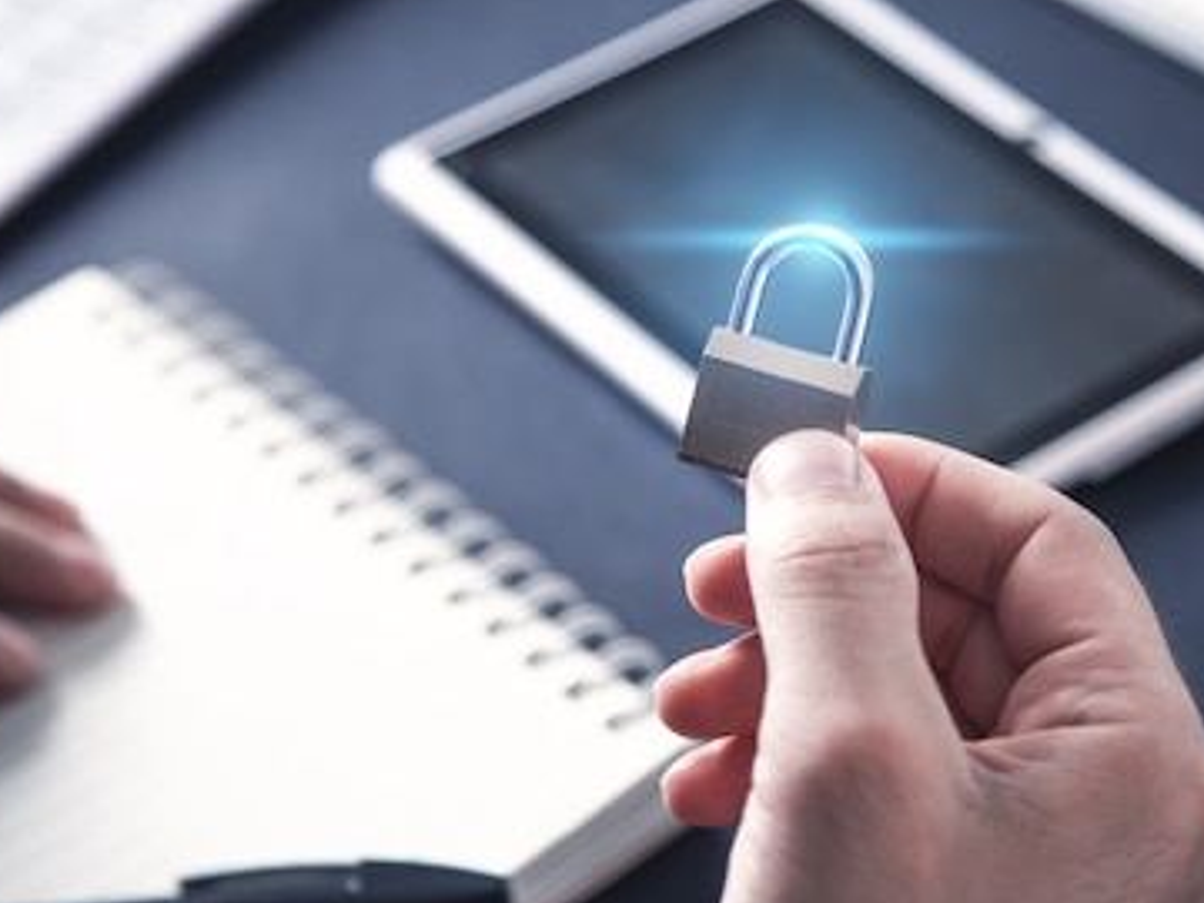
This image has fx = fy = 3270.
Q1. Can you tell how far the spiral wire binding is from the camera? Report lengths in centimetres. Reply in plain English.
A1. It's roughly 68 cm from the lens.

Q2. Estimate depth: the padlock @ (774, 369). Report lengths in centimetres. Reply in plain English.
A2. It's about 54 cm away.

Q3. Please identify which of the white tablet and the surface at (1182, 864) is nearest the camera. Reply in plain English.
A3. The surface at (1182, 864), I think.

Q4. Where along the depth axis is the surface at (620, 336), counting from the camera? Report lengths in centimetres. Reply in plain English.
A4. Estimated at 69 cm.

